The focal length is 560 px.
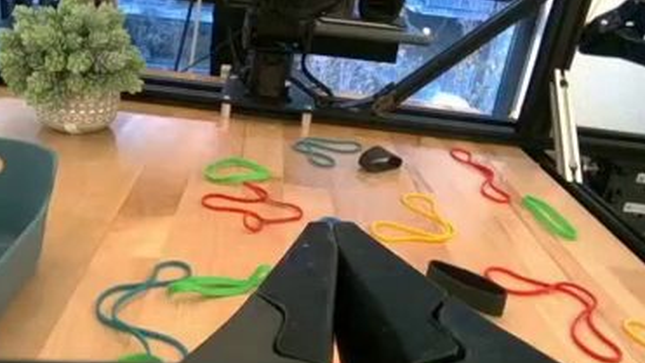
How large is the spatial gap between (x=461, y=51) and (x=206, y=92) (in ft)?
1.108

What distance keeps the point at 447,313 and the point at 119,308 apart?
0.332 metres

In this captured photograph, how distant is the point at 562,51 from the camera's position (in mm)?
692

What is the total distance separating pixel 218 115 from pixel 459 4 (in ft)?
7.206

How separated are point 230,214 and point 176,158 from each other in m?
0.122

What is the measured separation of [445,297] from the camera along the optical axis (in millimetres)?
76

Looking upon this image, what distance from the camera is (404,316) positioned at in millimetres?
70

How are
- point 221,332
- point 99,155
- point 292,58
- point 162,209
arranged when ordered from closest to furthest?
point 221,332, point 162,209, point 99,155, point 292,58

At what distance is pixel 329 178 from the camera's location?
2.009ft

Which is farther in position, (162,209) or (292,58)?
(292,58)

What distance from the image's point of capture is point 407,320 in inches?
2.72

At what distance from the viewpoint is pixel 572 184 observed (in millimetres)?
672

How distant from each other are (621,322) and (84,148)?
1.671ft

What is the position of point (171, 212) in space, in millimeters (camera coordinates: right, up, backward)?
(-135, -28, -490)

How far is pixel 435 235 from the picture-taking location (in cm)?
53.0

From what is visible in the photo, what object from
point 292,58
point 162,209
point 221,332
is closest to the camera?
point 221,332

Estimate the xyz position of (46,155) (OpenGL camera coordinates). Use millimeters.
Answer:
(-188, 17, -363)

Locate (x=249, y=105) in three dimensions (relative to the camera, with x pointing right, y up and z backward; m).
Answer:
(-0.097, 0.100, -0.727)

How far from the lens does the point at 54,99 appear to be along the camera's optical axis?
1.828 feet

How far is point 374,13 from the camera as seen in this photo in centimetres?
60.4

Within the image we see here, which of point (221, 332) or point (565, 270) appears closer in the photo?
point (221, 332)

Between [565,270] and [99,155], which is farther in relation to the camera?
[99,155]

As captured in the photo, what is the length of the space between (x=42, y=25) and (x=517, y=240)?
502mm
